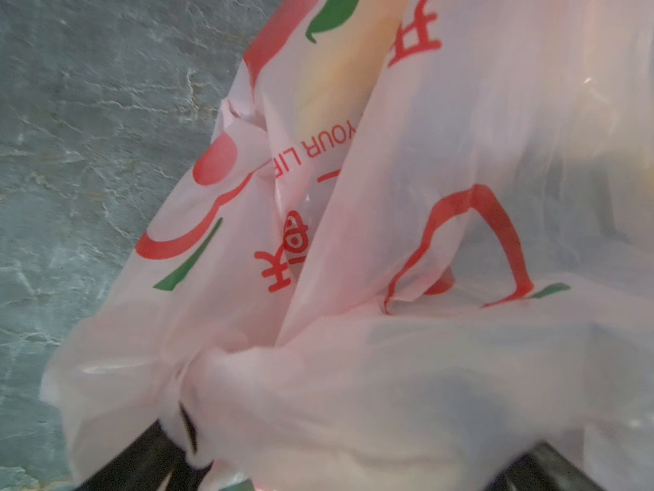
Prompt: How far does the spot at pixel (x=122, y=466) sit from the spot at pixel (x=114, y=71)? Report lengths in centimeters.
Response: Best guess: 14.1 centimeters.

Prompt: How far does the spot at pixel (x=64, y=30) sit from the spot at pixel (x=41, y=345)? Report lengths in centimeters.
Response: Best guess: 13.0 centimeters.

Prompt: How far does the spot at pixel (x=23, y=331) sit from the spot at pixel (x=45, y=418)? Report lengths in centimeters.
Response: Best guess: 4.0 centimeters.

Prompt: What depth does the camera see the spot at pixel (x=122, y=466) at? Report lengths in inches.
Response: I'd say 2.5 inches.

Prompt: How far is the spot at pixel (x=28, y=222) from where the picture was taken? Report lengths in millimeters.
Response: That's 125 millimeters.

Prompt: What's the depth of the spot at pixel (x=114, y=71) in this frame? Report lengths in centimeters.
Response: It's roughly 12.3 centimeters from the lens.

